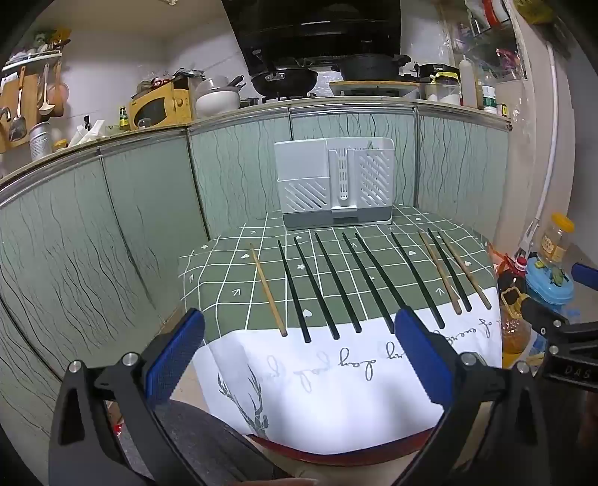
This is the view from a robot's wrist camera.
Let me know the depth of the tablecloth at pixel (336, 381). 18.7 centimeters.
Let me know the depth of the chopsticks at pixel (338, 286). 31.3 centimeters.
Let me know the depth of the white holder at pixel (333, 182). 44.3 centimeters.
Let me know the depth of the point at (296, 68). 78.3 centimeters.
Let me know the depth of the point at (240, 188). 89.4 centimeters.
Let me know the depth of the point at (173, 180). 78.2 centimeters.
